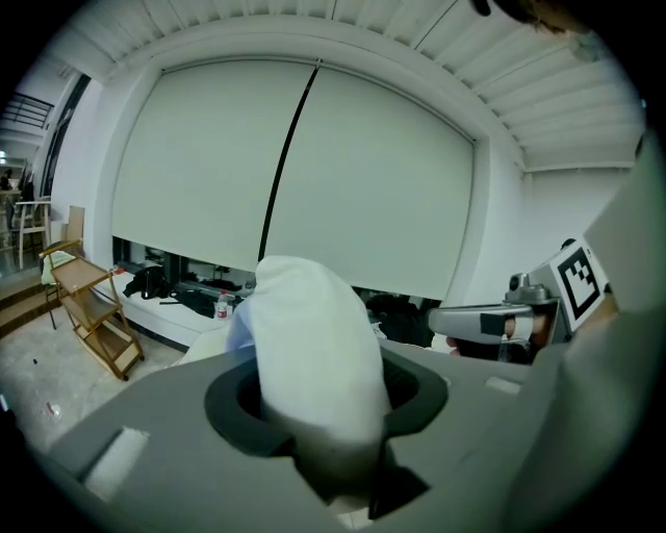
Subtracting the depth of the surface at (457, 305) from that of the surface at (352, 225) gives -0.6 ft.
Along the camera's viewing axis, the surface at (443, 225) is 4.1 ft out.
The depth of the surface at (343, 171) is 3.3 ft.
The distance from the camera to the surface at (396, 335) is 3.8 ft.
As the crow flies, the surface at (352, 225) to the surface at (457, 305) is 4.3 ft.
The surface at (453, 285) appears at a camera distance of 4.5 ft.
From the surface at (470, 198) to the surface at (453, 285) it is 3.1 ft.
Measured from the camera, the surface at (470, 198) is 4.1 ft away.
